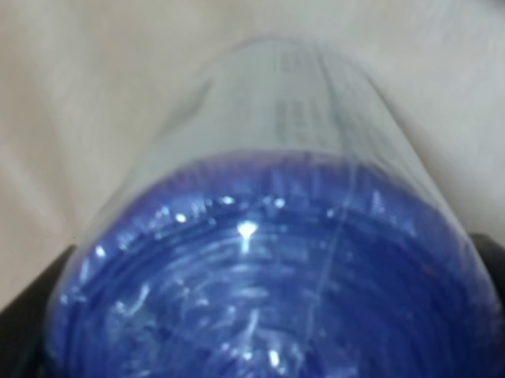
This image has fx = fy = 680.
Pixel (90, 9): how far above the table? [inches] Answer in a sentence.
Its height is 0.0 inches.
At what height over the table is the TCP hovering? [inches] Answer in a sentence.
I'd estimate 3.2 inches.
